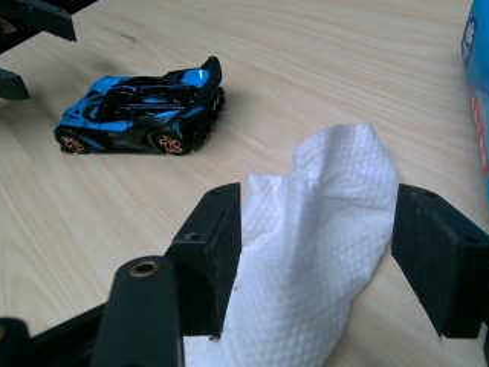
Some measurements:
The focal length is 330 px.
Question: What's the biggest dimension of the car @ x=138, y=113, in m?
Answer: Roughly 0.128 m

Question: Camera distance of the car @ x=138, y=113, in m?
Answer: Roughly 0.231 m

